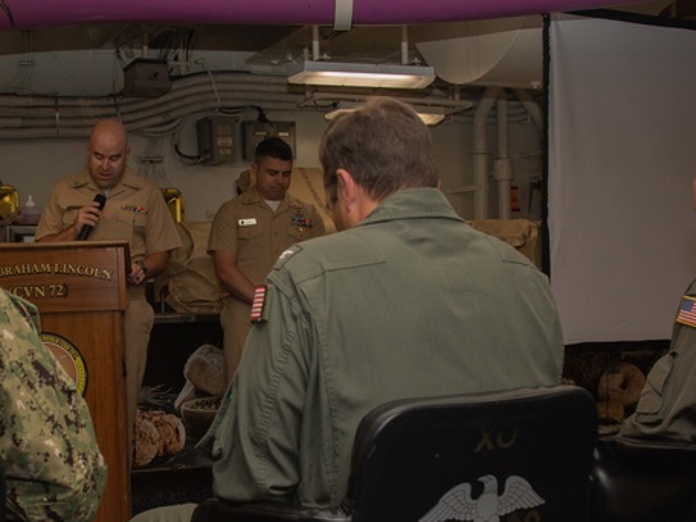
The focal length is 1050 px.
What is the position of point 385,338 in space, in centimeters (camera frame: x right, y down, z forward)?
(6, 12, 165)

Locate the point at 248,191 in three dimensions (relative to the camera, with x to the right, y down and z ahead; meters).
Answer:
(-0.59, -0.40, 6.14)

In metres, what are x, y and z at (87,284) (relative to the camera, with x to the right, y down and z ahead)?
(-0.96, 0.09, 3.78)

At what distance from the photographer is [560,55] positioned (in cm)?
578

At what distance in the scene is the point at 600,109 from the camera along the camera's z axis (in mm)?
5940

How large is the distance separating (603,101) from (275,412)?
15.3 ft

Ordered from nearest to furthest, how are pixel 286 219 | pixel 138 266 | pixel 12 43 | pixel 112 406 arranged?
1. pixel 112 406
2. pixel 138 266
3. pixel 286 219
4. pixel 12 43

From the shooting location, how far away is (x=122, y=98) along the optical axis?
27.5 ft

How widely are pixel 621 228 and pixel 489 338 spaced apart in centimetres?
450

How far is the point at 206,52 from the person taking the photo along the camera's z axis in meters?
8.81

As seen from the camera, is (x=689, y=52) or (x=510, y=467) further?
(x=689, y=52)

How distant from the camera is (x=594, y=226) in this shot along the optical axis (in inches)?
234

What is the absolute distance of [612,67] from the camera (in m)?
5.98

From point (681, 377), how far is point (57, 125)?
6.64 m

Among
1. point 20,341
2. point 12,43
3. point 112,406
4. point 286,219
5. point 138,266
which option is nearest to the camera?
point 20,341

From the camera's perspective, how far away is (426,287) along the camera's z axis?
1.70 meters

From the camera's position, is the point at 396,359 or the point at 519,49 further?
the point at 519,49

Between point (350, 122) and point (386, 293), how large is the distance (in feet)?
1.32

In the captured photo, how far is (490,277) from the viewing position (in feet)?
5.81

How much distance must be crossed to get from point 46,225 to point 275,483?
3587 mm

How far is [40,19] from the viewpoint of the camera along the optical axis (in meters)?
4.77

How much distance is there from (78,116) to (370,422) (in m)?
7.22

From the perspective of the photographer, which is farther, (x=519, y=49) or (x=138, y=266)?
(x=519, y=49)
